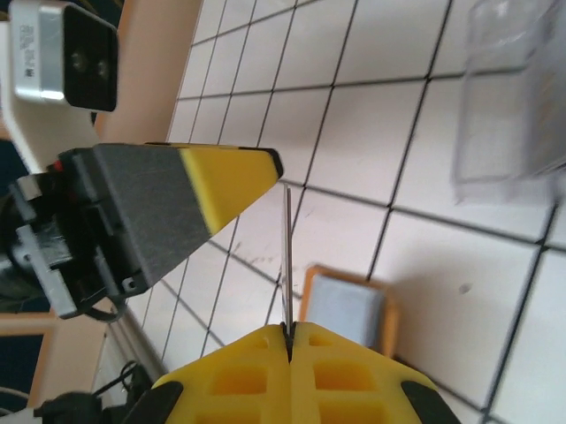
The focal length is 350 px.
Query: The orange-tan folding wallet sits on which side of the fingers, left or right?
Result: Right.
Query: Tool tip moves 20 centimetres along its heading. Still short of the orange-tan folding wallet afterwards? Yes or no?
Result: No.
